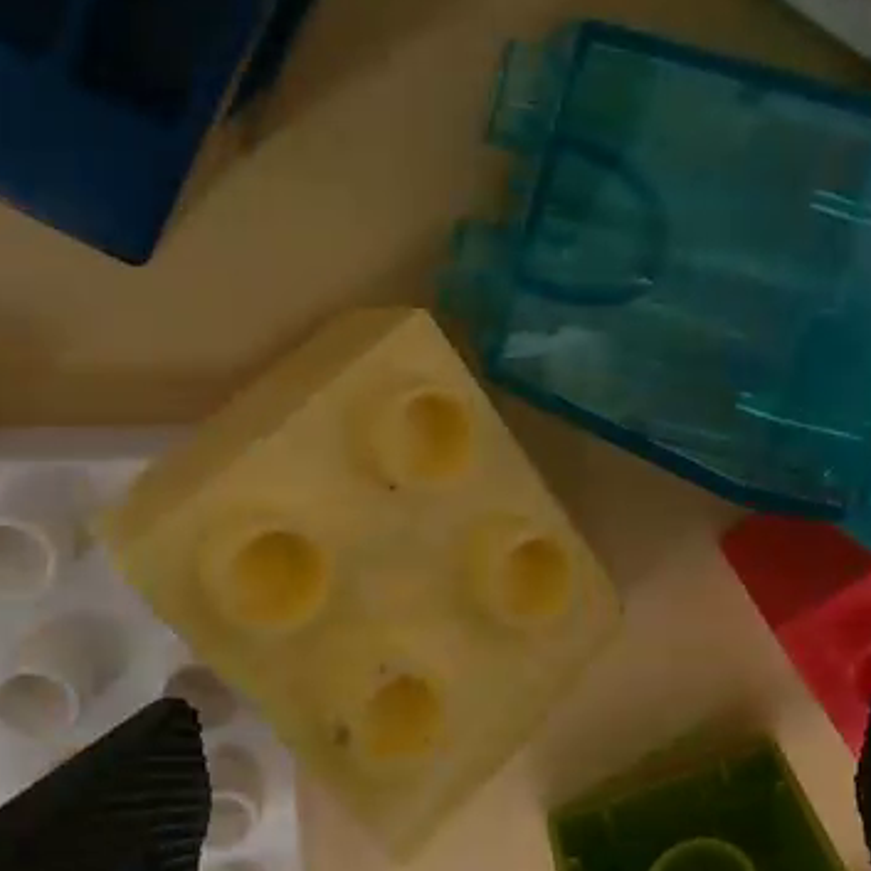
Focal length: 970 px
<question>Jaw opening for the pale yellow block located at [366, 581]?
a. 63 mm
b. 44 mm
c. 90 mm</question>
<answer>b. 44 mm</answer>
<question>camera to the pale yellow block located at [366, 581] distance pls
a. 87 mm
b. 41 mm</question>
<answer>a. 87 mm</answer>
